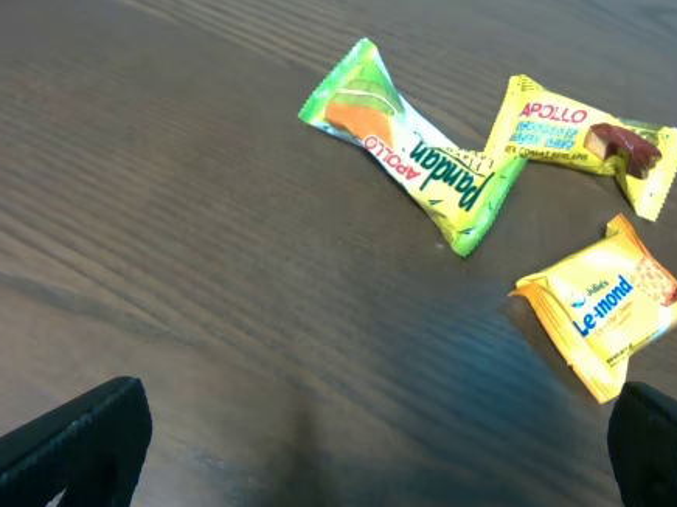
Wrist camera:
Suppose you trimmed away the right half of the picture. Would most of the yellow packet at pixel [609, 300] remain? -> no
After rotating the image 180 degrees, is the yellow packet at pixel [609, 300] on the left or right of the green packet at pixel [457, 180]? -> left
